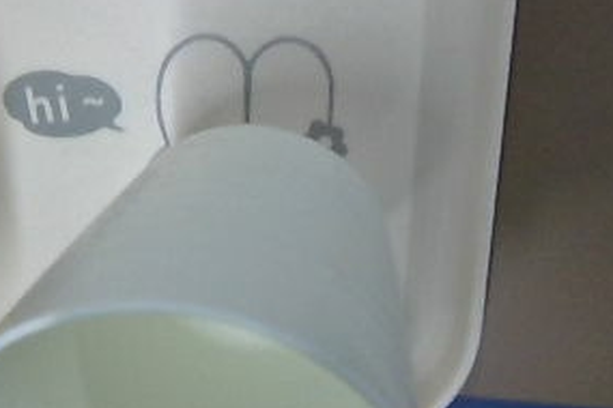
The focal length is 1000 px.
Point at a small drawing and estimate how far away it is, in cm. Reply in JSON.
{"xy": [54, 104], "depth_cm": 23.8}
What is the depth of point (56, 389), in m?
0.183
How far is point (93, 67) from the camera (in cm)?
23.4
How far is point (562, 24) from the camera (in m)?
0.226
